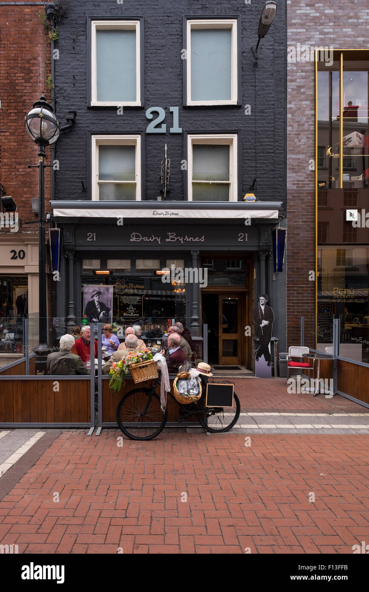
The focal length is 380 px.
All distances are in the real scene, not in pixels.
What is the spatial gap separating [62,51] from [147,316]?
27.1 feet

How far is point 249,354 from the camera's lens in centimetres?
1164

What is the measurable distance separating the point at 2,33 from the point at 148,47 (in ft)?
14.4

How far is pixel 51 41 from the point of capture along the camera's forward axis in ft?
36.7

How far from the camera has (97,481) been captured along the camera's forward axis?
14.3 ft

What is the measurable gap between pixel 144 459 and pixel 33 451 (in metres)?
1.59

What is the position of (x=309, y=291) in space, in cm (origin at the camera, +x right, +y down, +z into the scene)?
(379, -12, 1147)

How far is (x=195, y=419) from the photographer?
6.21 metres

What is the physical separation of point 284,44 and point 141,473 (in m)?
12.4

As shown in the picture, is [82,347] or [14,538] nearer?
[14,538]

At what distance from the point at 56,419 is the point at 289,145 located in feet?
32.7

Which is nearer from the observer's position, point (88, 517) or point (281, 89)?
point (88, 517)

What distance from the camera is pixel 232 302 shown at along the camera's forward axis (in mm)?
12164

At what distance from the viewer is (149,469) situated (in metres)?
4.69

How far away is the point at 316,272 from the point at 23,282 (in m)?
8.83

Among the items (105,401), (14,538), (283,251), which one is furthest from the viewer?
(283,251)

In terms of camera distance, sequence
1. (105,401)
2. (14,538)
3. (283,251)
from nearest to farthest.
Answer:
1. (14,538)
2. (105,401)
3. (283,251)

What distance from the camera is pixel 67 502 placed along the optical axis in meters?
3.90

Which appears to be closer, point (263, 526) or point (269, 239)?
point (263, 526)

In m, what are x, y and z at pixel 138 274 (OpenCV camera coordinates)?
(-1.39, -0.64, 11.35)

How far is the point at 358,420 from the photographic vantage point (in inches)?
267

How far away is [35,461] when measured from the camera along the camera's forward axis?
4938mm

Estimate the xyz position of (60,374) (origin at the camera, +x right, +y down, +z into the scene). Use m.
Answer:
(-2.06, 1.31, 6.29)
